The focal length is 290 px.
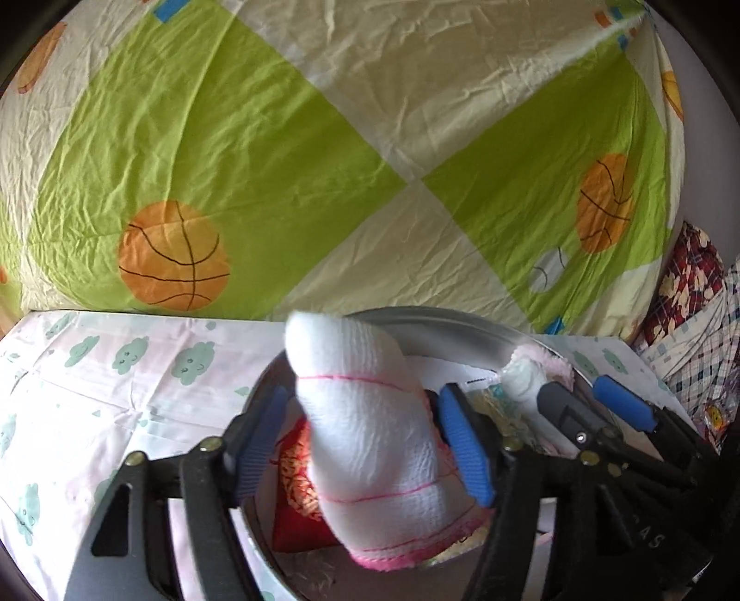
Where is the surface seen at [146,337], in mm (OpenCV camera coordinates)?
(-265, 27, 274)

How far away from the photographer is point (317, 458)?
99mm

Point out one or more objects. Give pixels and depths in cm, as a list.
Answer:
- metal basin (463,324): 26.3 cm

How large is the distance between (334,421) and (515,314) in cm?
33.8

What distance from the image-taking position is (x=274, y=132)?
192 mm

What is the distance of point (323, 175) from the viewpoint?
0.226 meters

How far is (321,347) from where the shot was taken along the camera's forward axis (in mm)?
124

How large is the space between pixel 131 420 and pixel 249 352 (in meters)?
0.146

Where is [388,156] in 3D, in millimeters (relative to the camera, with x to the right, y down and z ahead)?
(24, -142, 222)

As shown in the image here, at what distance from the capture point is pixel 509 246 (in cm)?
30.3

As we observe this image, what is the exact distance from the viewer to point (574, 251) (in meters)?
0.300

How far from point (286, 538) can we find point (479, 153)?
33.3cm

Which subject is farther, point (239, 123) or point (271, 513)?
point (239, 123)

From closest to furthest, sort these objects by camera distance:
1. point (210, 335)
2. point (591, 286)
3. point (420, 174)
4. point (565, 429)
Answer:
1. point (565, 429)
2. point (420, 174)
3. point (210, 335)
4. point (591, 286)

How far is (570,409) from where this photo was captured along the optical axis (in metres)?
0.106

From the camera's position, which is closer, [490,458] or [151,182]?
[490,458]

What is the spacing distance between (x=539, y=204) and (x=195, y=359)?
0.429 metres

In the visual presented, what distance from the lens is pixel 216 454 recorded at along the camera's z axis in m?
0.069
